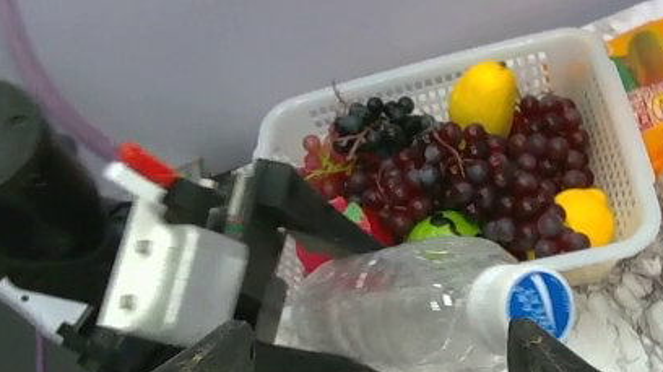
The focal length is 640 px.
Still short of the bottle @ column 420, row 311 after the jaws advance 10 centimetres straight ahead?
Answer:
No
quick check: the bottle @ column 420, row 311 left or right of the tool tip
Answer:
Hmm, right.
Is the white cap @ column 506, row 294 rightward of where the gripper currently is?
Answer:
Yes
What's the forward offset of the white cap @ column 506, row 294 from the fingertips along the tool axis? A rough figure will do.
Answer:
0.04 metres from the fingertips.
